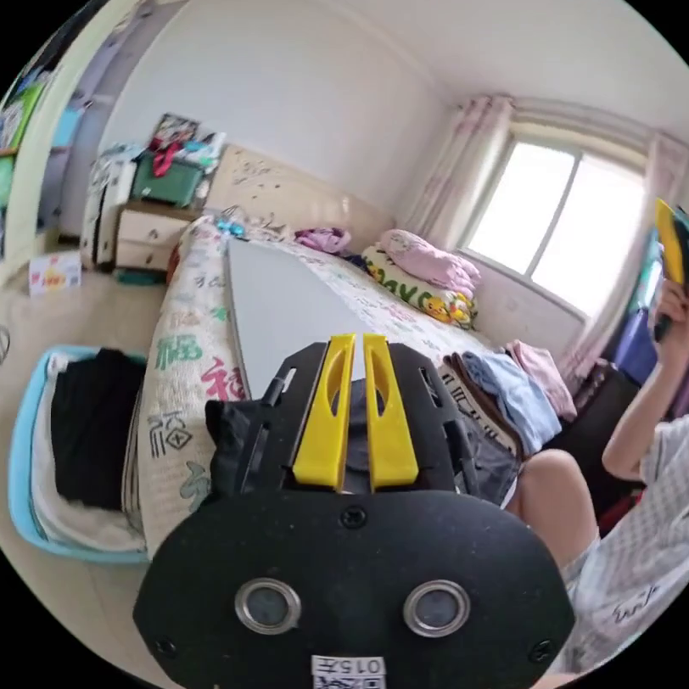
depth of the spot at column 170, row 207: 112 cm
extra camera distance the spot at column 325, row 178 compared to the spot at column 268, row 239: 35 cm
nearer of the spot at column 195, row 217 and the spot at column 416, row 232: the spot at column 195, row 217
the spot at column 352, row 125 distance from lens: 150 cm
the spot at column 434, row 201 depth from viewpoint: 180 cm
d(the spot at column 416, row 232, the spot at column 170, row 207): 198 cm
